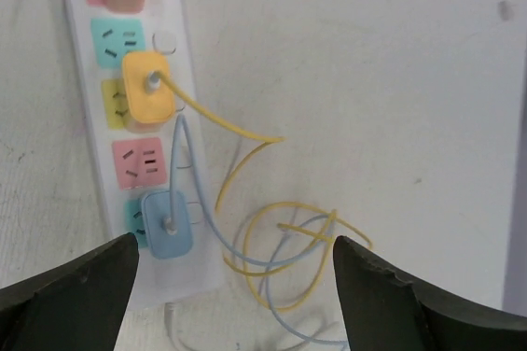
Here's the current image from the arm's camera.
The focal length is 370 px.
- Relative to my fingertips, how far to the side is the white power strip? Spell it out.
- six centimetres left
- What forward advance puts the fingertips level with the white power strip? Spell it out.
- four centimetres
